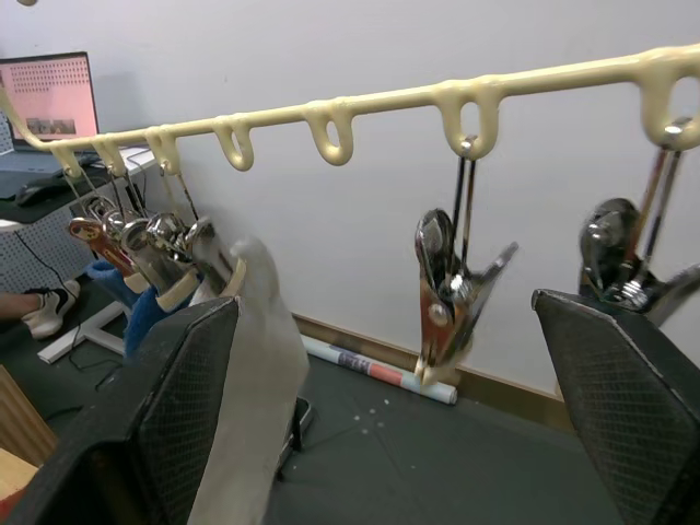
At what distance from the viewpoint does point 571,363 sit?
90 millimetres

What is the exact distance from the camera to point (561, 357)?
0.095 meters

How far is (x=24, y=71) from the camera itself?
1.090 m

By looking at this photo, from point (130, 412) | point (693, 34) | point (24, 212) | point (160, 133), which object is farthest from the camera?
point (24, 212)

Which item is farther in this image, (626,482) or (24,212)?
(24,212)

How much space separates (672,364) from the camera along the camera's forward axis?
6.7cm

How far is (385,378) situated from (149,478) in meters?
1.151

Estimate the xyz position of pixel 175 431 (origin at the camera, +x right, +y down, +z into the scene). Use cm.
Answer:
(-2.8, 2.8, 6.9)

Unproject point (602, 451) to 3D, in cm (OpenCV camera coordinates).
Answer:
(4.7, 3.5, 7.7)

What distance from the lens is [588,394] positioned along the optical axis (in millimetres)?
82

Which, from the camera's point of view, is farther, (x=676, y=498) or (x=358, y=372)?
(x=358, y=372)

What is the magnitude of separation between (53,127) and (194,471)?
132.8 cm

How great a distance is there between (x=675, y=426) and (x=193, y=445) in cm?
7.7

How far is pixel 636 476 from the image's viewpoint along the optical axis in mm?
68

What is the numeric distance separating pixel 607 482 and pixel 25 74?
1444 millimetres

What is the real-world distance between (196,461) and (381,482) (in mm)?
980

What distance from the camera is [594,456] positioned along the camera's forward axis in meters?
0.081

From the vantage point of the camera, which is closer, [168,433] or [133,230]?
[168,433]

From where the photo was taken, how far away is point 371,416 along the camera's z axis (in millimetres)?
1090

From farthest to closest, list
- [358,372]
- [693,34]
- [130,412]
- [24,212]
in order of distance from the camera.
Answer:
[358,372] > [24,212] > [693,34] > [130,412]

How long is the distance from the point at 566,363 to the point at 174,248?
16.1cm

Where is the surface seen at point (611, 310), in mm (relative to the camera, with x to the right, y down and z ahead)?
(51, 10, 81)

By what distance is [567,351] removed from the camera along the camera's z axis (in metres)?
0.092
